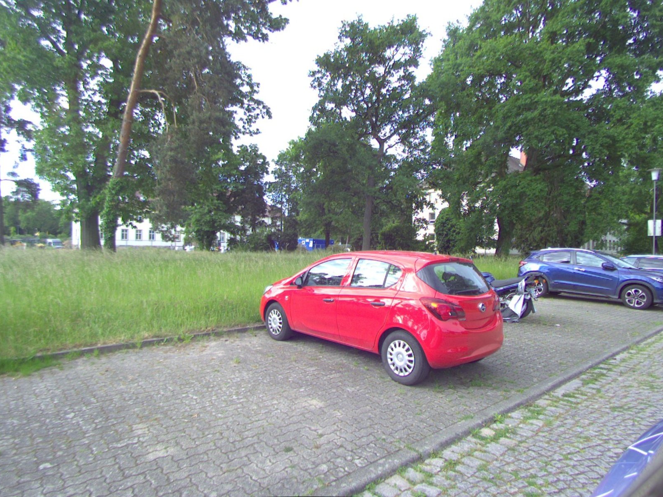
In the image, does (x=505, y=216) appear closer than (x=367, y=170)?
No

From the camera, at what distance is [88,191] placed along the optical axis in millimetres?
25734

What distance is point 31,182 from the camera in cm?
3428

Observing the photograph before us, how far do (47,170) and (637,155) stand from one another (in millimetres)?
40630

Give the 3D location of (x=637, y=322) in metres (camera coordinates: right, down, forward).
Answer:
(6.63, 1.53, 9.29)

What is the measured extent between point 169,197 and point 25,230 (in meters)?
33.1

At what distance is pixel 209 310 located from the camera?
23.1 feet

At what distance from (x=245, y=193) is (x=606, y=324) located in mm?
46369

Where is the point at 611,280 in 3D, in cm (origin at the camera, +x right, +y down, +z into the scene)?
(797, 88, 1217)

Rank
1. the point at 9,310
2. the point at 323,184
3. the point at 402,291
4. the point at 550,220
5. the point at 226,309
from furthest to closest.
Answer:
the point at 550,220, the point at 323,184, the point at 226,309, the point at 9,310, the point at 402,291

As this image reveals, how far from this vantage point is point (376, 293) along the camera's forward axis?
5.14 meters

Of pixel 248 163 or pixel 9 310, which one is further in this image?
pixel 248 163

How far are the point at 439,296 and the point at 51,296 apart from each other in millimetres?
5735

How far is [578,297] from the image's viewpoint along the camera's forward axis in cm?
1350

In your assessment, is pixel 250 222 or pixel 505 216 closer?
pixel 505 216

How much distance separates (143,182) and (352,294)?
2219 cm

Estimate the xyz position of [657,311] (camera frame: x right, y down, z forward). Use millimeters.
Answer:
(8400, 1558, 11065)

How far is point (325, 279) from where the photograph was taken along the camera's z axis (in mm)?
6192

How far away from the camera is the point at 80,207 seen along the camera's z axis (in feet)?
78.9

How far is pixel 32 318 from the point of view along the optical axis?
5761mm

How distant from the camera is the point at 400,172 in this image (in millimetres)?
26578

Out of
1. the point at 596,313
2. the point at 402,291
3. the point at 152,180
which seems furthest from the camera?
the point at 152,180

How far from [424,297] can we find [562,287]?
10.4 m
